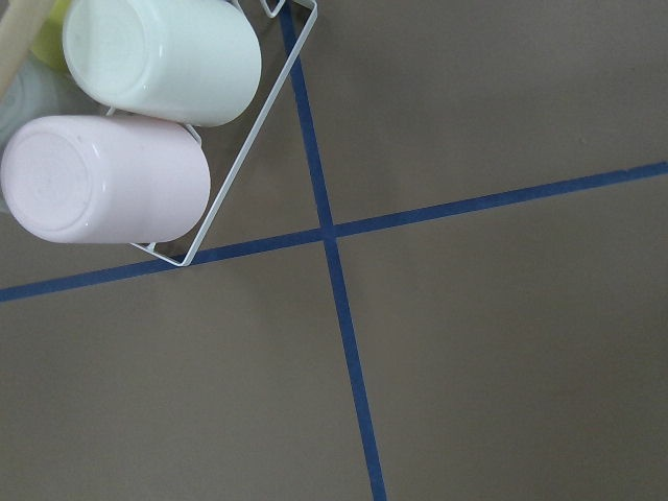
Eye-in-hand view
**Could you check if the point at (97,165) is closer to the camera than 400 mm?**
yes

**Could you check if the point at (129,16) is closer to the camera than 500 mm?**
yes

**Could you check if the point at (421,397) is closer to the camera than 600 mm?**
yes

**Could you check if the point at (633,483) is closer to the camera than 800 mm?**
yes

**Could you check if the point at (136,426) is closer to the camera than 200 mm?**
no

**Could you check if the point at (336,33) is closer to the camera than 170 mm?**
no

